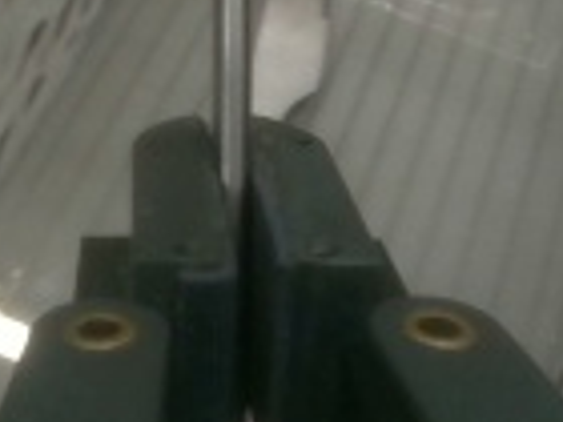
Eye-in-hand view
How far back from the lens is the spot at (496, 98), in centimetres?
26.8 centimetres
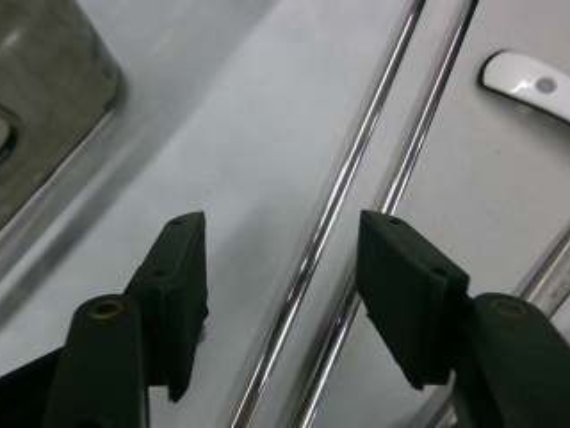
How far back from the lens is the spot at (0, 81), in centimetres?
8.2 centimetres
